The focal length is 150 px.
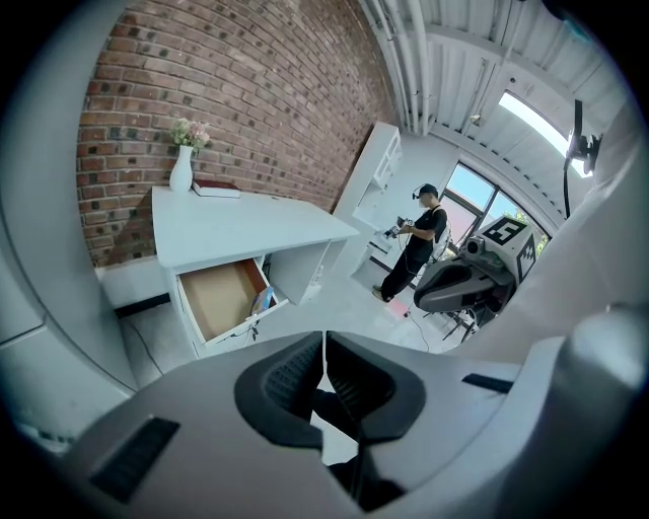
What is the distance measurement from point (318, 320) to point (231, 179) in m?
1.318

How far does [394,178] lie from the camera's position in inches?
111.23

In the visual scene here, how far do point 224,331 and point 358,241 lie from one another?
6.011 feet

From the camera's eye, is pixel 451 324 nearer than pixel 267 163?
No

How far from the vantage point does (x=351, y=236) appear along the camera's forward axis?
3.887 ft

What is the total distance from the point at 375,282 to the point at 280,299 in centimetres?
182.5

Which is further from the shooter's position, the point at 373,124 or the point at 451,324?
the point at 451,324

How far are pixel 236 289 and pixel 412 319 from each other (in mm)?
2416

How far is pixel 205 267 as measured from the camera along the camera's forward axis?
0.372m

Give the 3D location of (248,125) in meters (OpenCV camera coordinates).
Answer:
(-0.455, -0.792, 0.681)

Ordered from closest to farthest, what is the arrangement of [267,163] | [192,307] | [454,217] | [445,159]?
1. [192,307]
2. [267,163]
3. [445,159]
4. [454,217]

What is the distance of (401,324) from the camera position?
1.862 meters

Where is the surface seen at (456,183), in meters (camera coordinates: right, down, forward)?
(2.701, -1.538, 2.404)

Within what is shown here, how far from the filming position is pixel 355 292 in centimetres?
207.0

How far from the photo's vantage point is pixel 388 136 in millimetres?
1511

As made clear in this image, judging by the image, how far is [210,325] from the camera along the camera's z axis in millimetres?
442

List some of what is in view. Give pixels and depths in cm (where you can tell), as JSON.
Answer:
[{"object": "vase", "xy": [182, 168]}, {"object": "book", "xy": [215, 189], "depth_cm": 64.1}]

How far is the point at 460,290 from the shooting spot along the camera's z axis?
0.177 m
